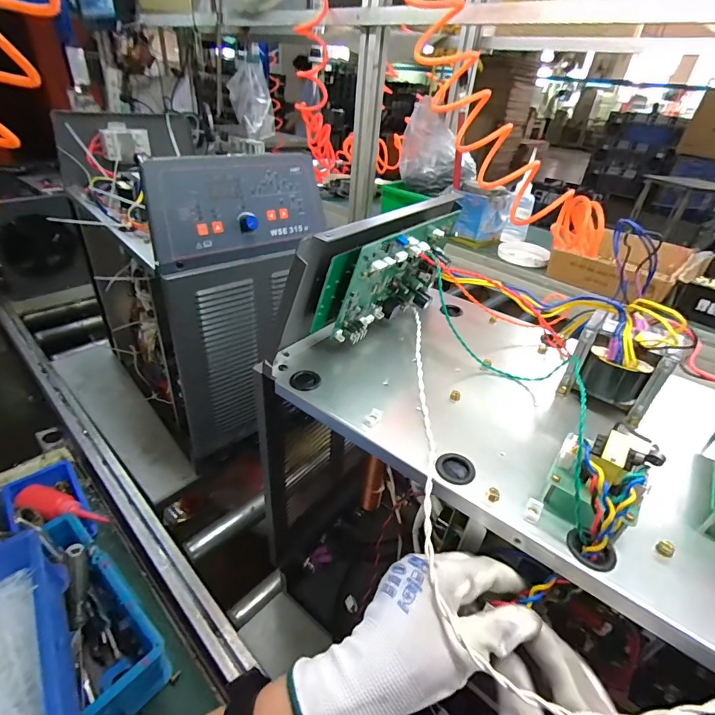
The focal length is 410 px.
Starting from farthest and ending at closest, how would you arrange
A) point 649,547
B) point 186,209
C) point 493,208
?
1. point 493,208
2. point 186,209
3. point 649,547

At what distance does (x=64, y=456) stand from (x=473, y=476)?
827mm

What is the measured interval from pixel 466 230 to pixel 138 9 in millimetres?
1226

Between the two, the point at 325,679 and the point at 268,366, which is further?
the point at 268,366

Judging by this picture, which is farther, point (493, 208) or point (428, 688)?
point (493, 208)

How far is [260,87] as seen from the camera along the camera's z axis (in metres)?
1.544

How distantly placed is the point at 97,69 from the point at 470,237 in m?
1.555

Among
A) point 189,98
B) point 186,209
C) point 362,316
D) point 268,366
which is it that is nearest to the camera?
point 268,366

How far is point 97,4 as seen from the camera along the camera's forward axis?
1.325 m

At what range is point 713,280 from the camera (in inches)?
28.50

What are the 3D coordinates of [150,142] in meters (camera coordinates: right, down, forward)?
(-0.460, -0.477, 0.910)

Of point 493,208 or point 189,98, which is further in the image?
point 189,98

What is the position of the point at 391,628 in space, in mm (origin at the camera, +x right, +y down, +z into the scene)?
(21, 165, 249)

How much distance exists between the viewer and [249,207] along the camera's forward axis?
24.36 inches

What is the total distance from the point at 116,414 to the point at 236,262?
557 mm

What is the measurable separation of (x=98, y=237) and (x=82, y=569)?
0.617 m

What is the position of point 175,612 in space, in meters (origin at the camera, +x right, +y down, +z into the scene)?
(-0.269, 0.378, 0.607)

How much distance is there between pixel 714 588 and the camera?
0.842 ft

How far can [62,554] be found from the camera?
565 mm

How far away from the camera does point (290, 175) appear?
2.145 feet

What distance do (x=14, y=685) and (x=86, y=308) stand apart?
4.289 feet

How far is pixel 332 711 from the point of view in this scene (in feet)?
0.759

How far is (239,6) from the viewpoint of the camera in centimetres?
87.6
